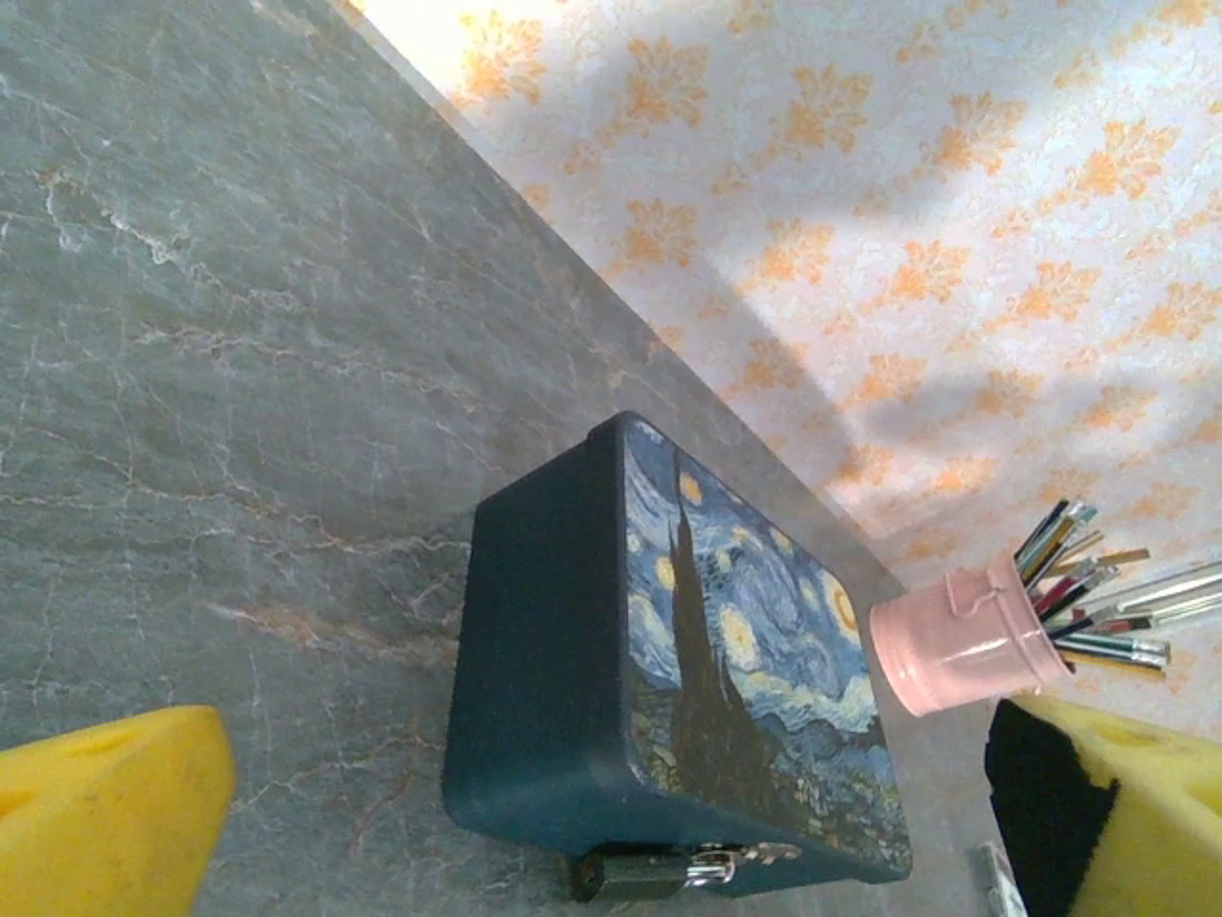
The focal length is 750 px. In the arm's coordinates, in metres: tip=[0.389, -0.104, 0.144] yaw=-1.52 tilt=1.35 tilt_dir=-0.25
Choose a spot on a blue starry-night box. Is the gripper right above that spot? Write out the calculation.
Blue starry-night box: at (663, 688)
Spot straight below the gripper: (121, 901)
Gap right in the picture ≈ 0.089 m
Gap up in the picture ≈ 0.057 m
Picture right, in the arm's axes = (cos(yaw), sin(yaw)) = (cos(-1.52), sin(-1.52)) = (0.051, -0.999)
Picture up, in the arm's axes = (-sin(yaw), cos(yaw)) = (0.999, 0.051)
Move = gap right × picture right + gap up × picture up = 0.089 × (0.051, -0.999) + 0.057 × (0.999, 0.051) = (0.061, -0.086) m
New position = tip + move = (0.389, -0.104) + (0.061, -0.086) = (0.450, -0.190) m
Length of the move = √(0.061² + (-0.086)²) = 0.105 m
Lined up (within 0.02 m)? 0.105 ≥ 0.02, so no
